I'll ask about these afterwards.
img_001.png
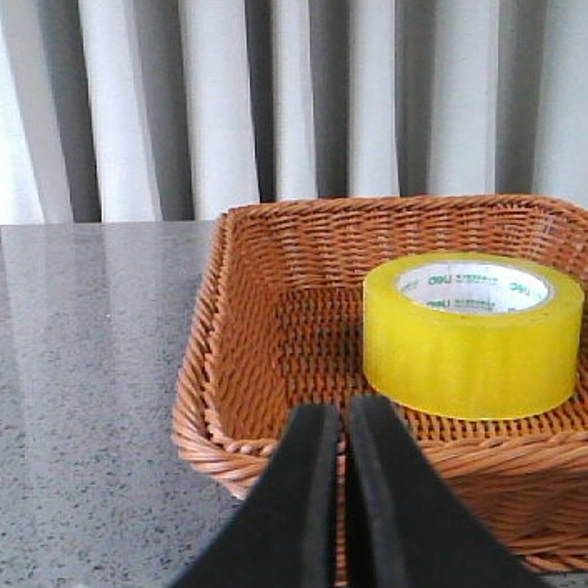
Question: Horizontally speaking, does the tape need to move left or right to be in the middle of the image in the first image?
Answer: left

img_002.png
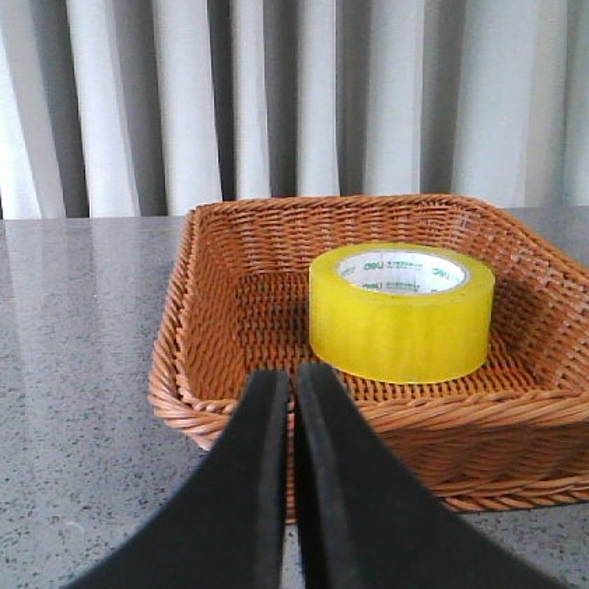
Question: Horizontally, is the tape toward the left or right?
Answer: right

